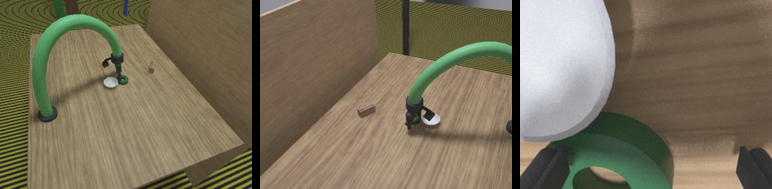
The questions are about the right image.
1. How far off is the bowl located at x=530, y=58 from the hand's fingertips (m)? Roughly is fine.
0.07
